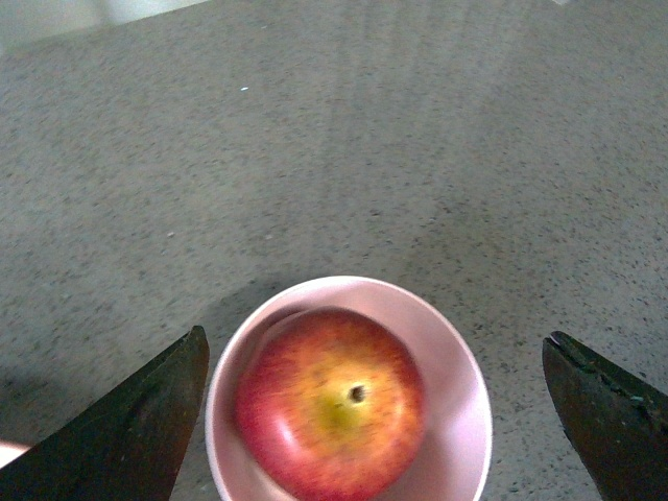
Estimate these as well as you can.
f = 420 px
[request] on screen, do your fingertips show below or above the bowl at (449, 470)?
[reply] The fingertips appear above the bowl at (449, 470) in the frame.
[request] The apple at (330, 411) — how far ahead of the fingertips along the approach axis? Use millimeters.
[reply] Around 17 mm to go.
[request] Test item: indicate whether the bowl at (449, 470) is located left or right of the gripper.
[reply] The bowl at (449, 470)? right.
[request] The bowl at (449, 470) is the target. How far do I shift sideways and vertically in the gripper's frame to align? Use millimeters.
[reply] Shift 40 mm right and 95 mm down.
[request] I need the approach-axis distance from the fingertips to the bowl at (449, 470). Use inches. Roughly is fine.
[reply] 1 in more.
